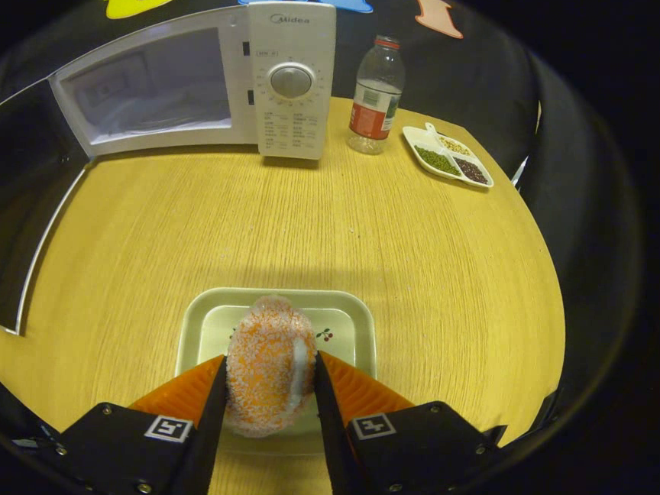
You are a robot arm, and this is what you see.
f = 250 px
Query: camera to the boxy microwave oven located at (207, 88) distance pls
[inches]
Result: 9.2 in
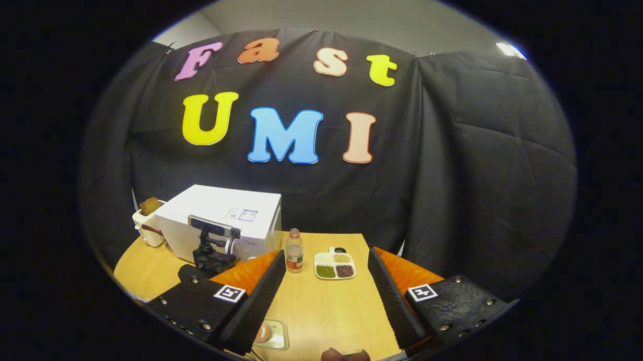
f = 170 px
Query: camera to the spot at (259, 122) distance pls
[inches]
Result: 26.7 in
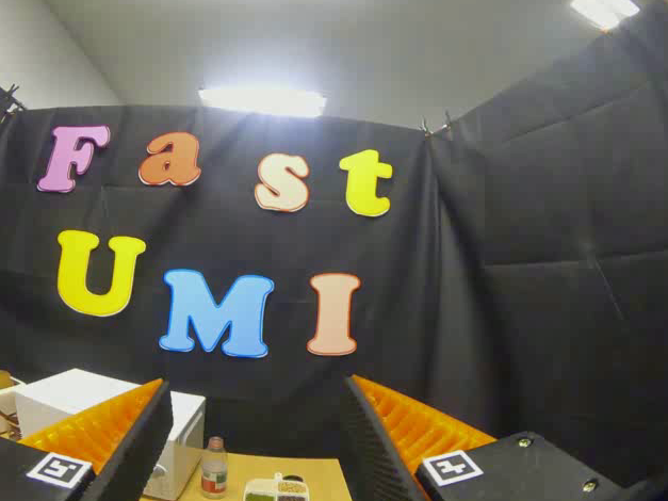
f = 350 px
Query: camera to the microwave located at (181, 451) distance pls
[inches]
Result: 21.6 in
